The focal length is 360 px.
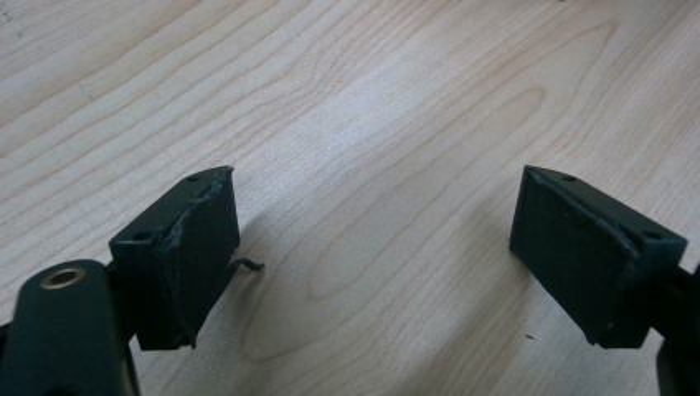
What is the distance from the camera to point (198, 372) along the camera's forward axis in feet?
0.286

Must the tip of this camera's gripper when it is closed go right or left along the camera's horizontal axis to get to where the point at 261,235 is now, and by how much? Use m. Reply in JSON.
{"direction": "left", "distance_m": 0.035}

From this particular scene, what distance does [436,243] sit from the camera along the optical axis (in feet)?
0.332

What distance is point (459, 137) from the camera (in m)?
0.116

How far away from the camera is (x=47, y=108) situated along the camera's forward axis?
0.120 m

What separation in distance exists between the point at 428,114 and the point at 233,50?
75mm

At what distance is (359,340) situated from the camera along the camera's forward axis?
0.297 ft

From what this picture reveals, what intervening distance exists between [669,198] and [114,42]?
195 mm

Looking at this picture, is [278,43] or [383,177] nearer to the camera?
[383,177]

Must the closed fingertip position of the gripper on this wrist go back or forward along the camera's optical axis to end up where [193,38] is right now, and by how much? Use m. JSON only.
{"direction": "forward", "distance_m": 0.022}

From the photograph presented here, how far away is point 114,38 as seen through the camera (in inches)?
5.25

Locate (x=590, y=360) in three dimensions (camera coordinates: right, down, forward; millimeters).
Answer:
(60, 41, 89)

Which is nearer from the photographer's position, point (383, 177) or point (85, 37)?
point (383, 177)

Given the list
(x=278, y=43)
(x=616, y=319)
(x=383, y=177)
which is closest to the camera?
(x=616, y=319)

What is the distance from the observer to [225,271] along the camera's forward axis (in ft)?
0.293

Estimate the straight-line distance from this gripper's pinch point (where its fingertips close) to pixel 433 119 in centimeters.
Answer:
3.4

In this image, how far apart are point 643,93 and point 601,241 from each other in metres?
0.095

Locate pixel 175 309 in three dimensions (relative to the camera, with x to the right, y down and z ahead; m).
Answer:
(-0.031, 0.020, 0.063)

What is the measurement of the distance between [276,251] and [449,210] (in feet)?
0.169

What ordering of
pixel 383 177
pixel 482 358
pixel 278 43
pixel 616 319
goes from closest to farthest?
pixel 616 319, pixel 482 358, pixel 383 177, pixel 278 43

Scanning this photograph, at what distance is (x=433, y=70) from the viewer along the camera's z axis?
0.128 m

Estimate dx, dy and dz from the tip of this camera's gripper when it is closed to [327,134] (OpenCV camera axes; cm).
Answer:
(-1.7, -2.3, 0.4)

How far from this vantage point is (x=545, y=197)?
0.077 metres

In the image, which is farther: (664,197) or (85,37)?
(85,37)

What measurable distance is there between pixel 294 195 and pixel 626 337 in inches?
3.28

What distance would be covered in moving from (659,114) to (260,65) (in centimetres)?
13.9

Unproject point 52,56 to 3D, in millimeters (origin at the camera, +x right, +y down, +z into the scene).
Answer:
(-108, -52, 129)
